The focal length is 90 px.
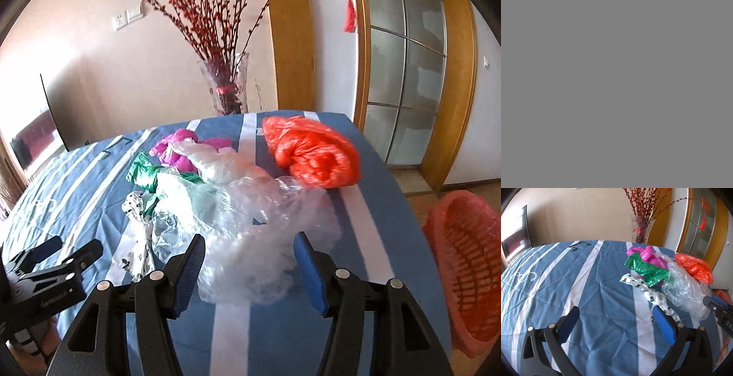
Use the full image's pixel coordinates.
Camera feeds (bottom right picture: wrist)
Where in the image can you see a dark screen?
(515,235)

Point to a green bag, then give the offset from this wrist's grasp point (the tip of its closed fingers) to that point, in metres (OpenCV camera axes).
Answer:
(646, 269), offset (0.066, -0.065, 0.057)

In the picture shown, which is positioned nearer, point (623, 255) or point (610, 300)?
point (610, 300)

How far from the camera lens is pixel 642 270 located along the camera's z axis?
0.622 ft

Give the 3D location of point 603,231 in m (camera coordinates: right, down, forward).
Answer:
(-0.117, -0.461, 0.693)

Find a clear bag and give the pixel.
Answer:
[683,289]

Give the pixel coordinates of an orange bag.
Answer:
(693,266)

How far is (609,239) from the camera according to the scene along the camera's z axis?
75.3 cm

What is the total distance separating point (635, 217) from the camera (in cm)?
34.6

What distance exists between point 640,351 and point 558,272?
26.1cm

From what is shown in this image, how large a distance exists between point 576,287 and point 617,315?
0.350 feet

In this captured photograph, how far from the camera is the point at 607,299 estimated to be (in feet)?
0.535

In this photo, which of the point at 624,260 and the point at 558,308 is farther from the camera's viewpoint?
the point at 624,260

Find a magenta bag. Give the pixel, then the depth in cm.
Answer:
[646, 254], 22.5 cm

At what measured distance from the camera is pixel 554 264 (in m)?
0.236

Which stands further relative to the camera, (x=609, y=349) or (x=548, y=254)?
(x=548, y=254)

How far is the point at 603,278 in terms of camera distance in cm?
20.2

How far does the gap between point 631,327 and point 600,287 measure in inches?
4.01

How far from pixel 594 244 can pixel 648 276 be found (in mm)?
272

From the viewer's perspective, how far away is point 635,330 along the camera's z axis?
4.84 inches

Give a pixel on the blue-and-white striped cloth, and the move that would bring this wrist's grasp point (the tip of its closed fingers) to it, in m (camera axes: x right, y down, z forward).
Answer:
[602, 277], offset (-0.031, -0.046, 0.074)

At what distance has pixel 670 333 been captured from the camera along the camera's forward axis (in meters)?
0.062

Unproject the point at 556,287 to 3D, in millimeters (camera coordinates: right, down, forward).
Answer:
(-140, 10, 173)
